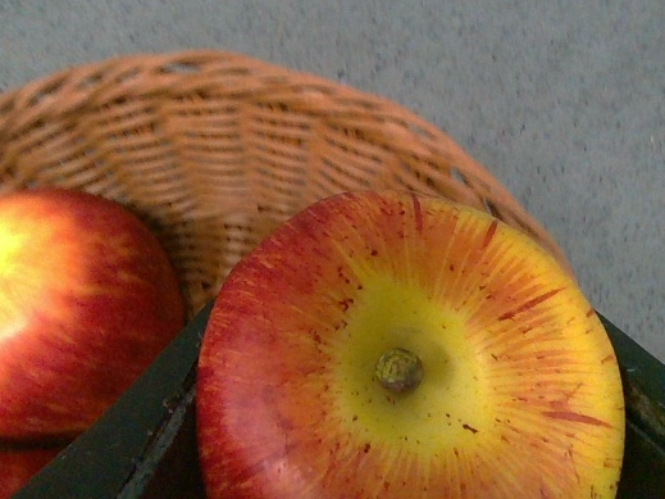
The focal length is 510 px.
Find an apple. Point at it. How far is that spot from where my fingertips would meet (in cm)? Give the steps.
Where the fingertips would meet: pixel (382, 306), depth ~ 10.2 cm
Apple: pixel (54, 299), depth ~ 12.0 cm
Forward = object depth - fingertip depth = 12.0 - 10.2 = 1.8 cm
Right of the fingertips ~ -7.6 cm
Down from the fingertips ~ 0.3 cm
Total distance = sqrt(forward**2 + right**2 + down**2) = sqrt(1.8**2 + (-7.6)**2 + 0.3**2) = 7.8 cm
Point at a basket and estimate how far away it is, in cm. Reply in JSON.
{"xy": [214, 145], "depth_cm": 17.8}
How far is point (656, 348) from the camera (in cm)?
20.2
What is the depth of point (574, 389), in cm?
6.6
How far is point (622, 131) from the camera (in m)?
0.25
